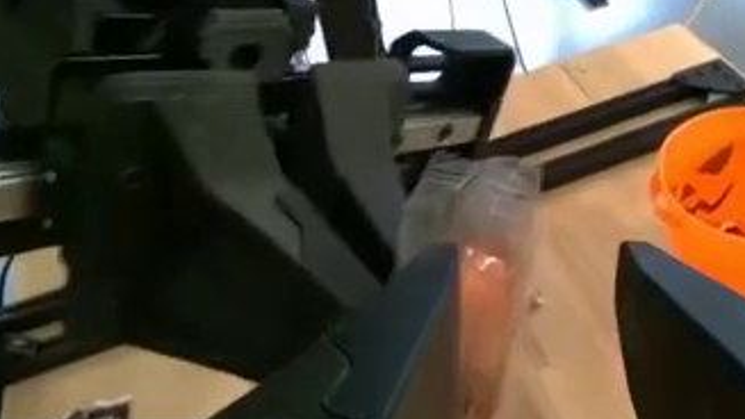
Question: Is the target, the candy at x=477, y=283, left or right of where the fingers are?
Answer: Left.

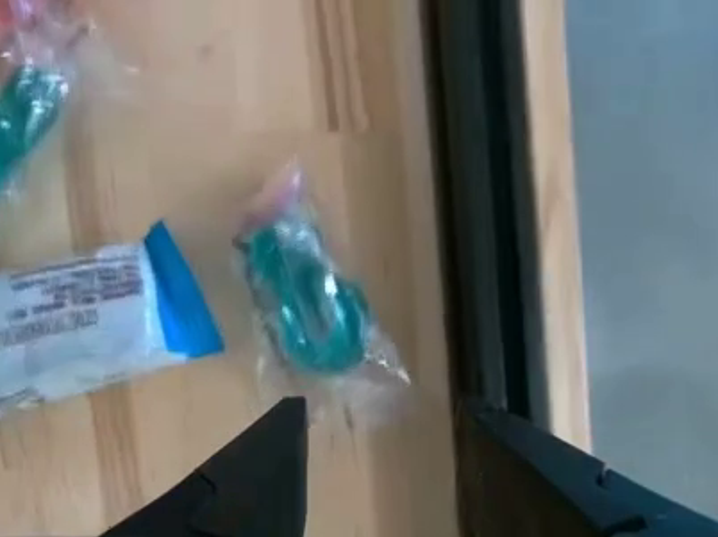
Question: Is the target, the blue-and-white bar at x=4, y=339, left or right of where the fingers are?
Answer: Left.

